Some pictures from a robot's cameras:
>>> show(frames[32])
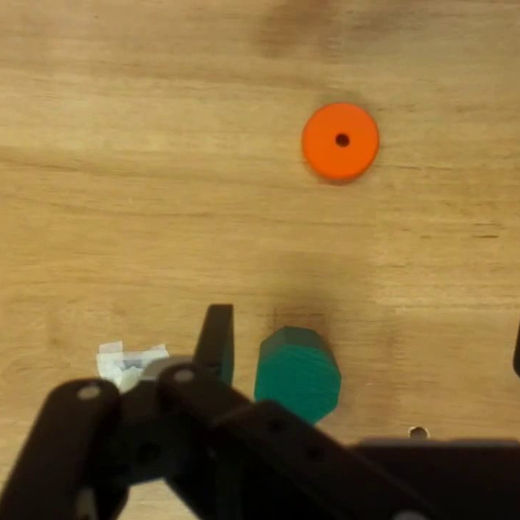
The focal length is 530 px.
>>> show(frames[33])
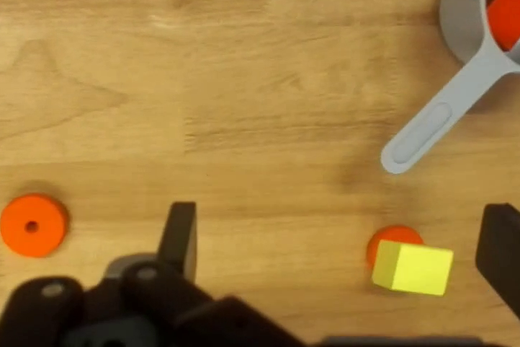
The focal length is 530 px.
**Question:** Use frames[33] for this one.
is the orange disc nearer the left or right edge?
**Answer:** left

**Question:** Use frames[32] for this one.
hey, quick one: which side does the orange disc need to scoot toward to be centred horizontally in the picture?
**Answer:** left

